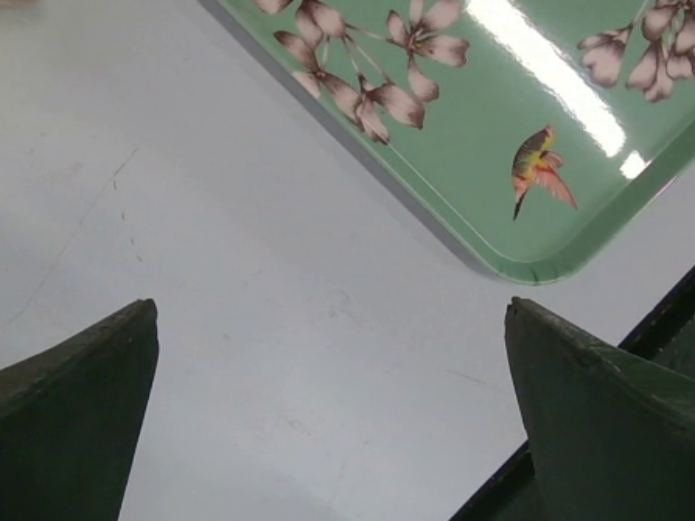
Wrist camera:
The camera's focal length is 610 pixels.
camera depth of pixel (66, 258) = 37 cm
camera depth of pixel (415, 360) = 39 cm
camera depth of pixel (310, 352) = 39 cm
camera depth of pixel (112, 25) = 34 cm
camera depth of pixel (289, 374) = 39 cm
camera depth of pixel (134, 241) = 37 cm
